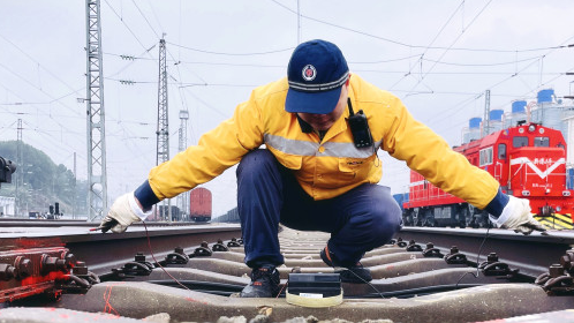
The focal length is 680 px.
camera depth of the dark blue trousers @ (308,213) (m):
2.430
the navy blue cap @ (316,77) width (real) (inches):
6.1
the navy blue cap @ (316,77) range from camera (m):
1.920
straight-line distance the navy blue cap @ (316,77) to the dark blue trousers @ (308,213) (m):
0.626
